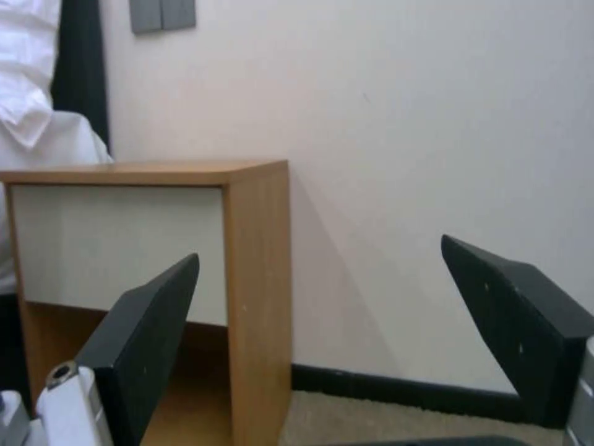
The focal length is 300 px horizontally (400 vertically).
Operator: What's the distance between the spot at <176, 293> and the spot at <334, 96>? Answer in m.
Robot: 0.615 m
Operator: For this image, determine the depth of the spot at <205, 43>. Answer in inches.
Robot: 27.6 in
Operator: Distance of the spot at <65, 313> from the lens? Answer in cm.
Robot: 56.0 cm
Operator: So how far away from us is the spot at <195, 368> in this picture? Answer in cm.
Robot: 71.5 cm
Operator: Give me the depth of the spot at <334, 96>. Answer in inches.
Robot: 26.0 in
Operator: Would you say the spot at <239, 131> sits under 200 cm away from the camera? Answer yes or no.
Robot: yes
